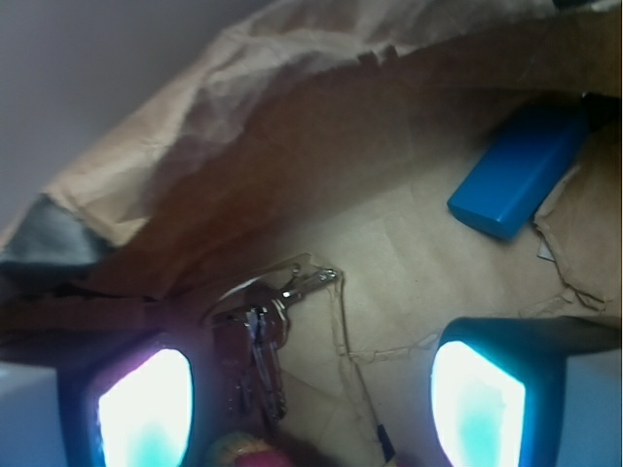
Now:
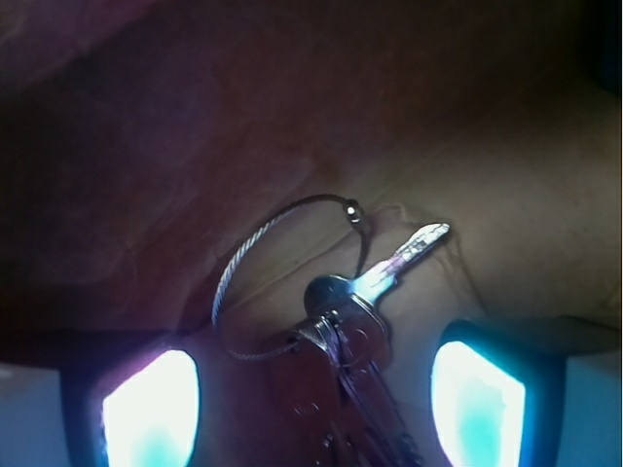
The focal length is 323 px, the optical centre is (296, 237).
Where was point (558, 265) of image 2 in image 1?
[394, 313]
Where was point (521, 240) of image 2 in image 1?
[378, 293]
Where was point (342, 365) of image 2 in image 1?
[257, 339]
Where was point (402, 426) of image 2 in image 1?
[281, 386]
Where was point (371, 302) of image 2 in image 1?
[283, 306]
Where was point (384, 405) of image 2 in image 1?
[273, 370]
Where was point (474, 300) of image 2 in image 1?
[342, 320]
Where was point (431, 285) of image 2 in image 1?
[321, 305]
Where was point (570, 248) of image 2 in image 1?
[404, 306]
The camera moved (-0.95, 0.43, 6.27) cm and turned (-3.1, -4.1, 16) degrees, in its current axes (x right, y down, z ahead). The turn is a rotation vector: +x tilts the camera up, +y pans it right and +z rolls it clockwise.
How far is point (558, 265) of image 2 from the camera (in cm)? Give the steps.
In image 1: (394, 313)
Lens distortion: too large to triangulate
Estimated depth ≈ 8.4 cm
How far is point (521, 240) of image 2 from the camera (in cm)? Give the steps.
In image 1: (378, 293)
Lens distortion: too large to triangulate
Estimated depth ≈ 8.8 cm
